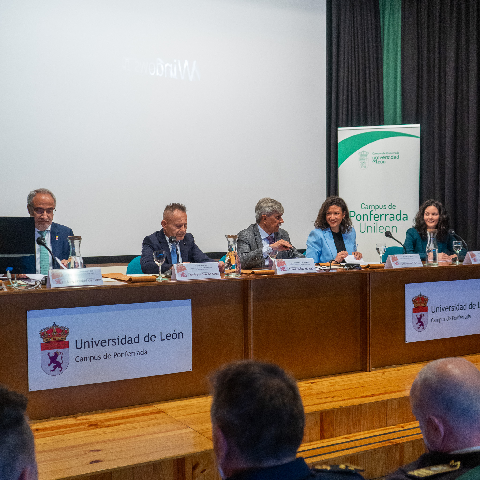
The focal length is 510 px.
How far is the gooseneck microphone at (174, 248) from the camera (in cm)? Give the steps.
Opposite edges: (171, 235), (175, 263)
True span across the line of sight ≈ 14.8 cm
Span in pixels = √((175 - 171)² + (263 - 235)²) = 28 px
Depth = focal length × true span / span in pixels = 510 × 14.8 / 28 = 269.6 cm
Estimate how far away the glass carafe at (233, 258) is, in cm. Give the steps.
Opposite edges: (231, 234), (233, 277)
True span across the line of sight ≈ 21.9 cm
Span in pixels = √((233 - 231)² + (277 - 234)²) = 43 px
Depth = focal length × true span / span in pixels = 510 × 21.9 / 43 = 259.7 cm
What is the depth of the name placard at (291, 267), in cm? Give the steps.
Opposite edges: (272, 267), (315, 265)
True span across the line of sight ≈ 22.0 cm
Span in pixels = √((315 - 272)² + (267 - 265)²) = 43 px
Depth = focal length × true span / span in pixels = 510 × 22.0 / 43 = 260.9 cm
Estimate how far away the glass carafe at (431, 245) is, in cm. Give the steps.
Opposite edges: (431, 229), (431, 266)
True span across the line of sight ≈ 22.0 cm
Span in pixels = 266 - 229 = 37 px
Depth = focal length × true span / span in pixels = 510 × 22.0 / 37 = 303.2 cm
